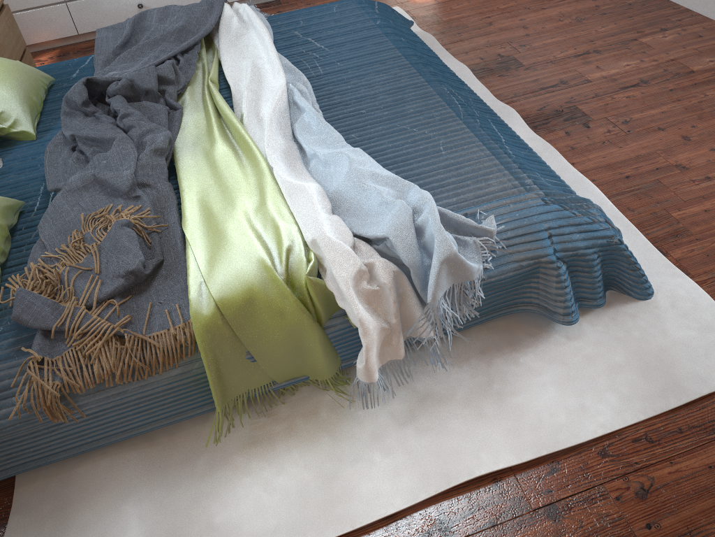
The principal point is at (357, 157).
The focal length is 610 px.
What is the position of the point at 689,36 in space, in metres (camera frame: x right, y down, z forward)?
(1.57, -0.57, 2.87)

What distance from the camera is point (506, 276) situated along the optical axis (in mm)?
1512

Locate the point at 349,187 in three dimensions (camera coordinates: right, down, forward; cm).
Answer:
(-2, 8, 158)

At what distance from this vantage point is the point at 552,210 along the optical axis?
1577mm

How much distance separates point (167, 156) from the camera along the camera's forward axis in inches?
72.0

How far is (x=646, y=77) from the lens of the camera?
8.56ft

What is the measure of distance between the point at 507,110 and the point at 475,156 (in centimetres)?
78

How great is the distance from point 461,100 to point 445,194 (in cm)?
54

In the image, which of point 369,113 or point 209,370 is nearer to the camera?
point 209,370

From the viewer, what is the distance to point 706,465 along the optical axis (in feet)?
4.21

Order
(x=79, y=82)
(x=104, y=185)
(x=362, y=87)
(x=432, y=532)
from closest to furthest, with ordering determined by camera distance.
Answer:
(x=432, y=532)
(x=104, y=185)
(x=79, y=82)
(x=362, y=87)

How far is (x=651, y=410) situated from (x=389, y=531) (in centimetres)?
65

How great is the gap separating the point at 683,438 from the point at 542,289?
1.40ft

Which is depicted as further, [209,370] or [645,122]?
[645,122]

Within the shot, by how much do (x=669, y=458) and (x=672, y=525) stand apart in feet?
0.46

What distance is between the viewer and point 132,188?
166cm

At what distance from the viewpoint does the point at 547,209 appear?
5.17 ft

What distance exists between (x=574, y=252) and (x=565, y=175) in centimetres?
62

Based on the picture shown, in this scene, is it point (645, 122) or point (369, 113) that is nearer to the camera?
point (369, 113)

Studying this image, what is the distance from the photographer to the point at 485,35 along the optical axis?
3.14 m

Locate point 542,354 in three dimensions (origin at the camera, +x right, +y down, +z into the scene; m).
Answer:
(0.46, 0.49, 1.51)

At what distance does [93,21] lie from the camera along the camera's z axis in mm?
3661

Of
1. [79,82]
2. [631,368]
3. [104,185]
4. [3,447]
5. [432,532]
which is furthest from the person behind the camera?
[79,82]
